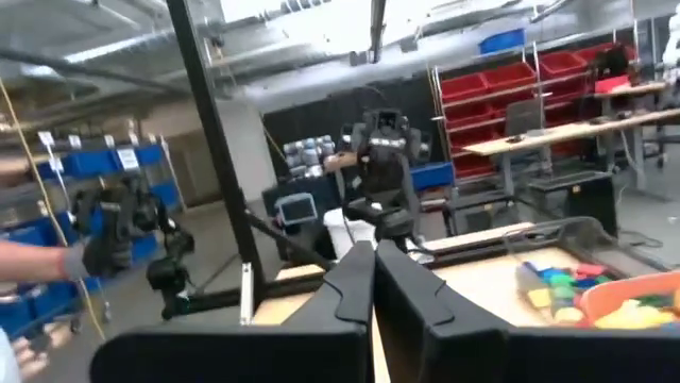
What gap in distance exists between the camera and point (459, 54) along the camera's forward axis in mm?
4312

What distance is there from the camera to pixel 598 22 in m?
3.85

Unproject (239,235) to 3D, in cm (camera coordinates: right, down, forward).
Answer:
(-25.0, 10.3, 83.7)

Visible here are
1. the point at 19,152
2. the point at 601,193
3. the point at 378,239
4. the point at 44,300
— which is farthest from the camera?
the point at 19,152

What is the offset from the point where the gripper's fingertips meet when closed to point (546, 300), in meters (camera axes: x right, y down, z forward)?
(0.334, 0.162, 0.466)

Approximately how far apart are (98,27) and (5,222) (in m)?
2.30

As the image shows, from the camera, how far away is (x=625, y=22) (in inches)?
148.01

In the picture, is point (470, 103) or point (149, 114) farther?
point (149, 114)

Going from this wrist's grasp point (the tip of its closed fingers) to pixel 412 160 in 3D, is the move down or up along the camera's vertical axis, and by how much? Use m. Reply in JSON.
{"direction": "up", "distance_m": 0.085}

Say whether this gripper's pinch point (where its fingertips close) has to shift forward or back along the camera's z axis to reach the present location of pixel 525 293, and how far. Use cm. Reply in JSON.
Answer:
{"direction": "forward", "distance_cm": 52.6}

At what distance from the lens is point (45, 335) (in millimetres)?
2894

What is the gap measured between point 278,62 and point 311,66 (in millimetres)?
433

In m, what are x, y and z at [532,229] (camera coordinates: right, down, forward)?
(0.470, 0.089, 0.844)

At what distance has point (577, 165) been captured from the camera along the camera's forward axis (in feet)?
12.68

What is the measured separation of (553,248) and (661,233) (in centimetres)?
239.2

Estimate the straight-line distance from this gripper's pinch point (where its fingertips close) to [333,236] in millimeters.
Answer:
2429

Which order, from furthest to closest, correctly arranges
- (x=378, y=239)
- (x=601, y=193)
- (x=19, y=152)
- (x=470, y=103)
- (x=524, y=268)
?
1. (x=470, y=103)
2. (x=19, y=152)
3. (x=601, y=193)
4. (x=378, y=239)
5. (x=524, y=268)

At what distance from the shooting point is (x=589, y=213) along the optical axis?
244.9cm

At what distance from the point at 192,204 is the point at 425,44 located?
3713 millimetres

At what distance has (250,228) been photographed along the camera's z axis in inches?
32.97

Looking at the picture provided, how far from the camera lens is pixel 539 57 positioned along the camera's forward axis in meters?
3.86

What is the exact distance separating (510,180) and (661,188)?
145.7 cm

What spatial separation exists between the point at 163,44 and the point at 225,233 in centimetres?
254.4

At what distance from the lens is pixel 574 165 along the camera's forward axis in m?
3.87

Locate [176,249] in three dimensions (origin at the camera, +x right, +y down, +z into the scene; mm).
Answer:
(-469, 159, 970)

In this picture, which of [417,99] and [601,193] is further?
[417,99]

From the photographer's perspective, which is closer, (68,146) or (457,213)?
(457,213)
